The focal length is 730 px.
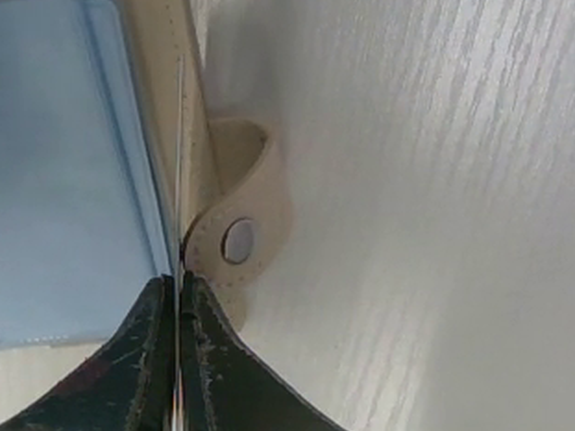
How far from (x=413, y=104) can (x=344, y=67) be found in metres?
0.018

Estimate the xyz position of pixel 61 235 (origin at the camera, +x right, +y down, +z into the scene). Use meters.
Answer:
(-0.059, 0.005, 0.184)

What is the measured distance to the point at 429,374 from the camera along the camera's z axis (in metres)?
0.206

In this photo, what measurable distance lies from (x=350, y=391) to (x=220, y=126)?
0.288ft

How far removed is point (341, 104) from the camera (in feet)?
0.556

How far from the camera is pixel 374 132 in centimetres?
17.2

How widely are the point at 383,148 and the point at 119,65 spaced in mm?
65

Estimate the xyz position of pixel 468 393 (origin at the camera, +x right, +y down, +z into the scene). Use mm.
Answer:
(49, 49, 209)

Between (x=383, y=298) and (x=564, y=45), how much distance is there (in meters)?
0.075

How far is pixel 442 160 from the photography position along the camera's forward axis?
0.574 ft

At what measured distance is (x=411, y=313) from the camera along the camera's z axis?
0.645 ft

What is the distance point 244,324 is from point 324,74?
7.5cm

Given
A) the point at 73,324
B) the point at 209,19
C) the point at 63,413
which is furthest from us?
the point at 73,324

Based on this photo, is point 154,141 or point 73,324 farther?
point 73,324

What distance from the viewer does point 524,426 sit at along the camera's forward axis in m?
0.213

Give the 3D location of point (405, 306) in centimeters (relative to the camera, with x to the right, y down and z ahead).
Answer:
(3.0, 2.4, 19.5)

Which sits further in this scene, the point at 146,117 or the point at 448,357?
the point at 448,357

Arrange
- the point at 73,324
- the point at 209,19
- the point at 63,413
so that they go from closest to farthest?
1. the point at 63,413
2. the point at 209,19
3. the point at 73,324

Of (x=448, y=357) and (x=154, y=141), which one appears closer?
(x=154, y=141)

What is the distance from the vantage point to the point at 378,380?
0.208 m

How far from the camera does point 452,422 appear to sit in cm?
21.4

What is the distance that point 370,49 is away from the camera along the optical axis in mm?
163
